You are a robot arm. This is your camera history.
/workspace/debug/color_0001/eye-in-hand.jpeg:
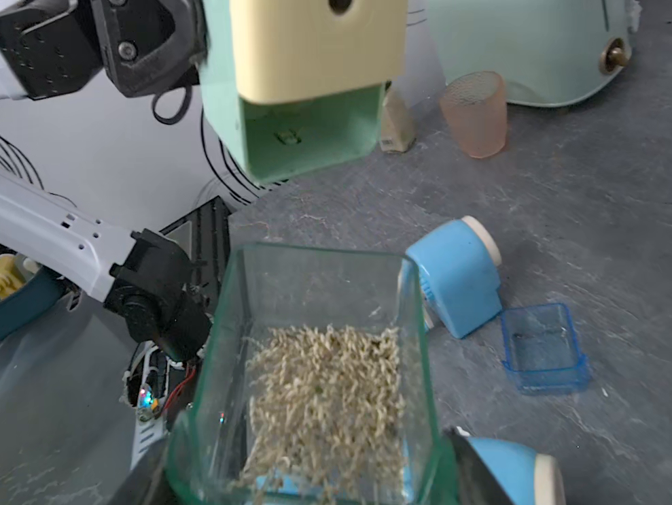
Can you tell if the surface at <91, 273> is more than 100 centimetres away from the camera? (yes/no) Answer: No
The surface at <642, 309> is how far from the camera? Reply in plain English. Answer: Close to 38.1 centimetres.
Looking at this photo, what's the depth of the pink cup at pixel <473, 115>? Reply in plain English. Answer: That's 52.6 centimetres.
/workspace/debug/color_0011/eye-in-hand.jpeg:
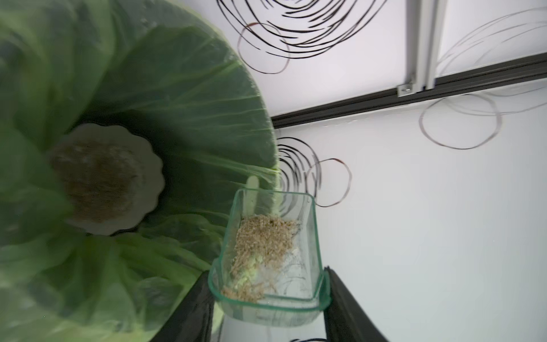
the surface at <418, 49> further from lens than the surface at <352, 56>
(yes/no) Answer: No
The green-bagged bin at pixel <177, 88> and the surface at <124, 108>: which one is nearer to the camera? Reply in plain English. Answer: The green-bagged bin at pixel <177, 88> is closer.
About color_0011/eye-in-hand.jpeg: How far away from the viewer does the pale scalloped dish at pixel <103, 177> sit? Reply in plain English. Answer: 26.8 centimetres from the camera.
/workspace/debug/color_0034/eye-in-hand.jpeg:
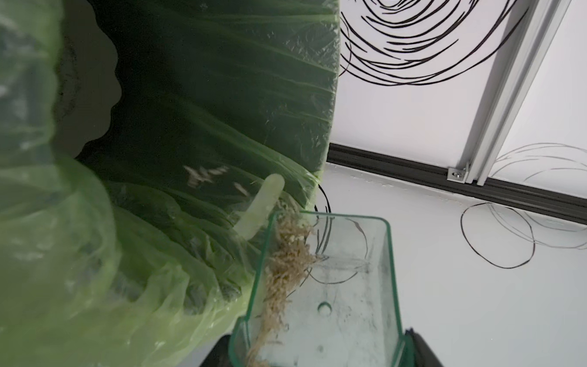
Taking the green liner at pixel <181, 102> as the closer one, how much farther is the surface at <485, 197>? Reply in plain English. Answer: 24.1 centimetres, approximately.
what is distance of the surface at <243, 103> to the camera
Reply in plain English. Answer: About 24.6 centimetres.
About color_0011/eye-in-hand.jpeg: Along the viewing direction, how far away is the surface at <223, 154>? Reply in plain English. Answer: Depth: 24.5 centimetres.
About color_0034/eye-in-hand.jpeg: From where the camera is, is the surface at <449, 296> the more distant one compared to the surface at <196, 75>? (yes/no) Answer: Yes
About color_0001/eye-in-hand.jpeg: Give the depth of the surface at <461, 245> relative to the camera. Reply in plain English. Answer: 38.9 centimetres.
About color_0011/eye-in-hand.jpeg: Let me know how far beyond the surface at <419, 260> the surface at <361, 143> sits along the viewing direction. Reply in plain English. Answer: 13.5 centimetres behind.
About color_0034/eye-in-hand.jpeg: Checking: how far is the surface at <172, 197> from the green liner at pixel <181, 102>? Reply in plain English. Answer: About 9.1 centimetres, straight-line.
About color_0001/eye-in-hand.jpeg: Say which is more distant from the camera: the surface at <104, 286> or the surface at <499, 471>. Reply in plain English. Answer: The surface at <104, 286> is further.
